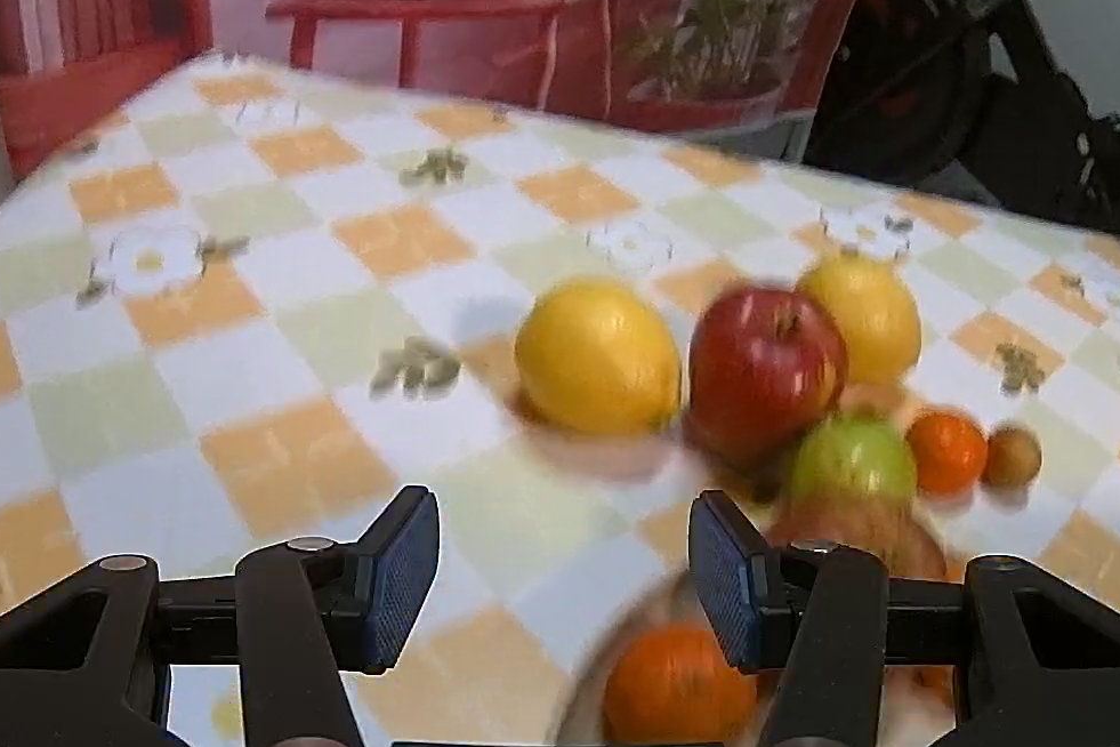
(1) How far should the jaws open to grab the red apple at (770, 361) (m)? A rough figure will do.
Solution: about 0.06 metres
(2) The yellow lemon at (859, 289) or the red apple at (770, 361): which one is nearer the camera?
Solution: the red apple
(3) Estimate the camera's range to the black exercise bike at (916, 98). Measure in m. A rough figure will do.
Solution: about 1.36 metres
